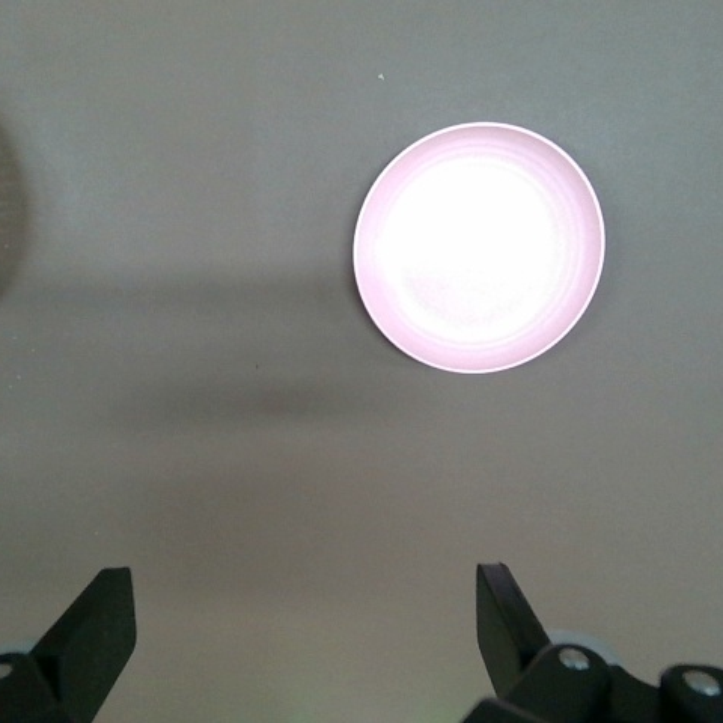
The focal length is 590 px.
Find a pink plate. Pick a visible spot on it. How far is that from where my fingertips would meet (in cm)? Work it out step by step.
Where the fingertips would meet: pixel (305, 576), depth ≈ 16.4 cm
Pink plate: pixel (479, 240), depth ≈ 47.6 cm
Ahead = object depth - fingertip depth = 47.6 - 16.4 = 31.2 cm
Right of the fingertips ≈ 12.2 cm
Down from the fingertips ≈ -16.1 cm
Distance = √(ahead² + right² + down²) = √(31.2² + 12.2² + (-16.1)²) = 37.2 cm
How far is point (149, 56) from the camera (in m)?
0.47
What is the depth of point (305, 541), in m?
0.57
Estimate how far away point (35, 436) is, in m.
0.56
